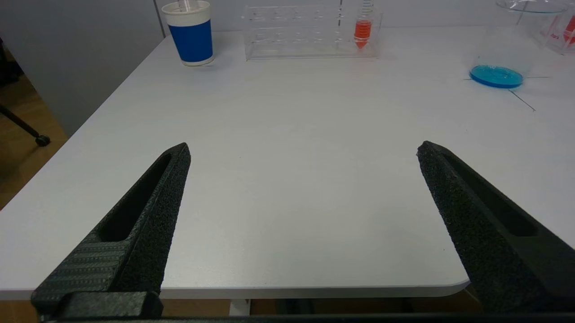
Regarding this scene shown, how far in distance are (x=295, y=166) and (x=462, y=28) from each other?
0.586 meters

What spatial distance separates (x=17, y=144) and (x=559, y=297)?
2.248m

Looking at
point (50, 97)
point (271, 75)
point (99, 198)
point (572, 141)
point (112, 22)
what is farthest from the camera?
point (50, 97)

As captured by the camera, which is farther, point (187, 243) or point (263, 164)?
point (263, 164)

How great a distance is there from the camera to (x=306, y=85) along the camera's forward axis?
44.4 centimetres

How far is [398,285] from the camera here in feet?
0.675

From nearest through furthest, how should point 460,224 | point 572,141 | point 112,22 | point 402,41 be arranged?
point 460,224 < point 572,141 < point 402,41 < point 112,22

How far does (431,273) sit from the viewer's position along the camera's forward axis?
212 millimetres

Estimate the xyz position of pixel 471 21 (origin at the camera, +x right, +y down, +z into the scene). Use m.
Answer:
(0.419, -0.310, 0.645)

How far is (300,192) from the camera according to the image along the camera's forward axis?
10.97 inches

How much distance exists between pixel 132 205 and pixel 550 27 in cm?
51.0

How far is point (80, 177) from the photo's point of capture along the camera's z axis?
308mm

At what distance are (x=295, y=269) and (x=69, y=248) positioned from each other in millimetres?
192

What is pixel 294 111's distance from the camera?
0.388 meters

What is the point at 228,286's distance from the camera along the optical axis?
0.210m

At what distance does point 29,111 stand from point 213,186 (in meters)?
2.297

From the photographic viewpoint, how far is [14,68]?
2291 millimetres

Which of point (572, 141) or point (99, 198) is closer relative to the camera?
point (99, 198)

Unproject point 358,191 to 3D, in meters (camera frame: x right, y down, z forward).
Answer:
(0.070, 0.031, 0.276)

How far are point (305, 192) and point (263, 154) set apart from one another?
73mm

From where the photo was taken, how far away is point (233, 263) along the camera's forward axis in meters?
0.225

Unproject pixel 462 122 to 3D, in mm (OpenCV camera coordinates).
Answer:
(221, -45, 356)

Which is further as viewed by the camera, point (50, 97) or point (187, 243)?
point (50, 97)
